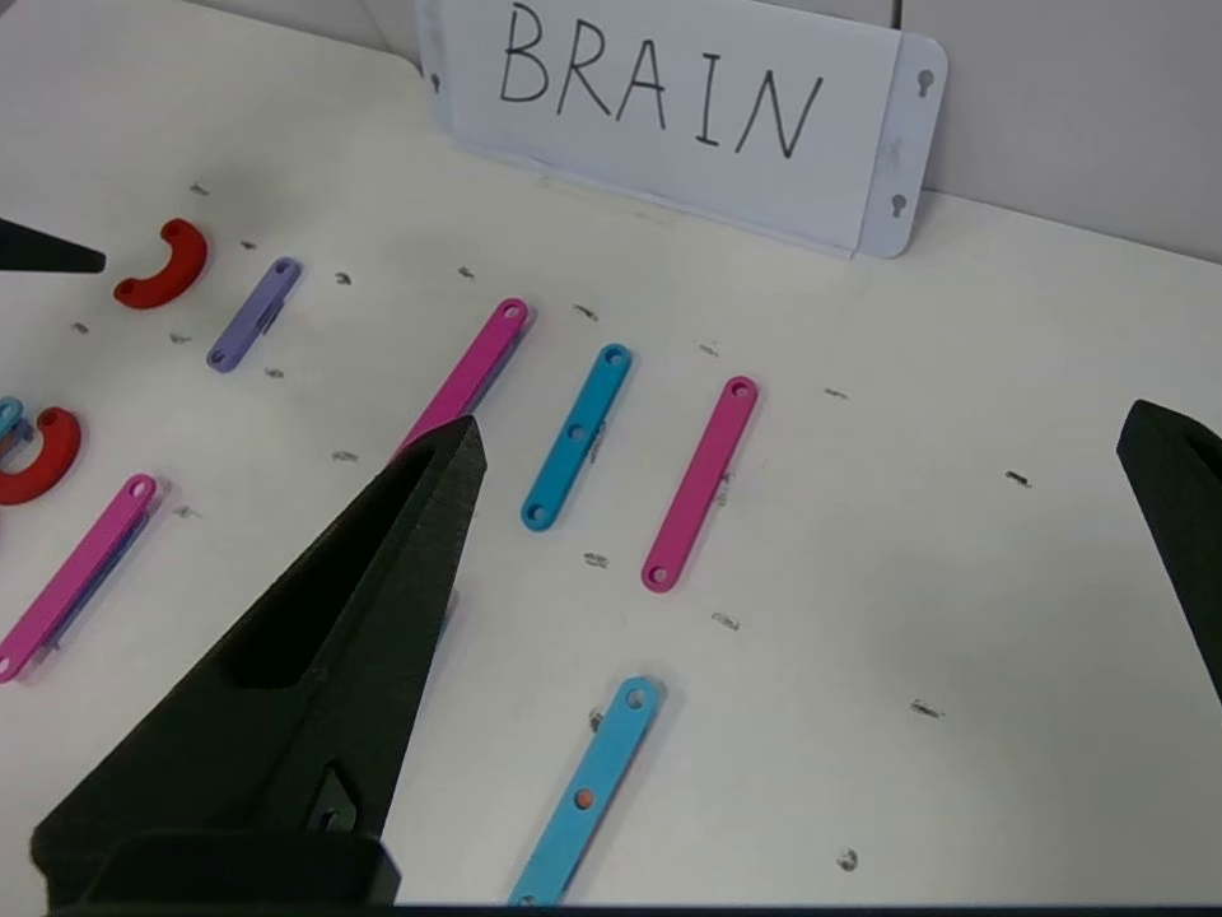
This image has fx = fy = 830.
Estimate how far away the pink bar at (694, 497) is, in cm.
45.8
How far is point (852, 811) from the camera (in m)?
0.372
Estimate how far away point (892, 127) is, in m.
0.445
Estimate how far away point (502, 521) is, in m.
0.454
